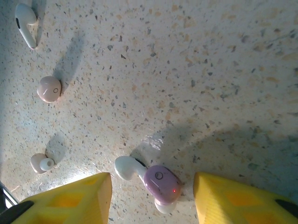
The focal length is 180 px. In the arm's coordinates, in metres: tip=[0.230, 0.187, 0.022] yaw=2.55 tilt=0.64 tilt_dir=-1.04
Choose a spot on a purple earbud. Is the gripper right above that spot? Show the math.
Purple earbud: pixel (162, 183)
Spot straight below the gripper: (158, 176)
Error right in the image ≈ 0.004 m
Error up in the image ≈ -0.004 m
Image right, in the arm's axes = (cos(yaw), sin(yaw)) = (cos(2.55), sin(2.55)) = (-0.830, 0.558)
Image up, in the arm's axes = (-sin(yaw), cos(yaw)) = (-0.558, -0.830)
Move = error right * image right + error up * image up = 0.004 * (-0.830, 0.558) + (-0.004) * (-0.558, -0.830) = (-0.001, 0.006) m
Goal = tip + move = (0.230, 0.187) + (-0.001, 0.006) = (0.229, 0.193) m
Distance to move = sqrt((-0.001)^2 + 0.006^2) = 0.006 m
Lined up (within 0.02 m)? 0.006 < 0.02, so yes
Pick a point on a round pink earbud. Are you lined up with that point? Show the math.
Round pink earbud: pixel (49, 89)
Spot straight below the gripper: (158, 176)
Error right in the image ≈ -0.095 m
Error up in the image ≈ 0.045 m
Image right, in the arm's axes = (cos(yaw), sin(yaw)) = (cos(2.55), sin(2.55)) = (-0.830, 0.558)
Image up, in the arm's axes = (-sin(yaw), cos(yaw)) = (-0.558, -0.830)
Move = error right * image right + error up * image up = -0.095 * (-0.830, 0.558) + 0.045 * (-0.558, -0.830) = (0.054, -0.090) m
Goal = tip + move = (0.230, 0.187) + (0.054, -0.090) = (0.284, 0.097) m
Distance to move = sqrt(0.054^2 + (-0.090)^2) = 0.105 m
Lined up (within 0.02 m)? 0.105 >= 0.02, so no
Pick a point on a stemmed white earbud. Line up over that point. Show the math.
Stemmed white earbud: pixel (25, 19)
Spot straight below the gripper: (158, 176)
Error right in the image ≈ -0.118 m
Error up in the image ≈ 0.099 m
Image right, in the arm's axes = (cos(yaw), sin(yaw)) = (cos(2.55), sin(2.55)) = (-0.830, 0.558)
Image up, in the arm's axes = (-sin(yaw), cos(yaw)) = (-0.558, -0.830)
Move = error right * image right + error up * image up = -0.118 * (-0.830, 0.558) + 0.099 * (-0.558, -0.830) = (0.043, -0.148) m
Goal = tip + move = (0.230, 0.187) + (0.043, -0.148) = (0.273, 0.039) m
Distance to move = sqrt(0.043^2 + (-0.148)^2) = 0.154 m
Lined up already (within 0.02 m)? 0.154 >= 0.02, so no
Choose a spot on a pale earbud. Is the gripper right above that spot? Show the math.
Pale earbud: pixel (41, 163)
Spot straight below the gripper: (158, 176)
Error right in the image ≈ -0.133 m
Error up in the image ≈ -0.028 m (measured parallel to the ground, though from here the point appears above the landing spot)
Image right, in the arm's axes = (cos(yaw), sin(yaw)) = (cos(2.55), sin(2.55)) = (-0.830, 0.558)
Image up, in the arm's axes = (-sin(yaw), cos(yaw)) = (-0.558, -0.830)
Move = error right * image right + error up * image up = -0.133 * (-0.830, 0.558) + (-0.028) * (-0.558, -0.830) = (0.126, -0.051) m
Goal = tip + move = (0.230, 0.187) + (0.126, -0.051) = (0.356, 0.136) m
Distance to move = sqrt(0.126^2 + (-0.051)^2) = 0.136 m
Lined up (within 0.02 m)? 0.136 >= 0.02, so no
